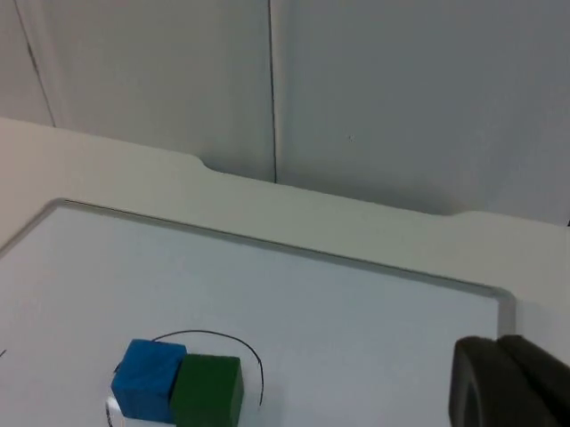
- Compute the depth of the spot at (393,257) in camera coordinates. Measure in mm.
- Looks like 628 mm.
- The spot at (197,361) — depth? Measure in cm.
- 45.7 cm.
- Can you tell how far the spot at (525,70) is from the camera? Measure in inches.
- 22.5 in or so.
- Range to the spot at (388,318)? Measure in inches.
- Close to 21.7 in.
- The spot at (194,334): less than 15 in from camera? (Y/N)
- N
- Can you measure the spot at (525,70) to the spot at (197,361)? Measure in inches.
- I'd say 17.4 in.
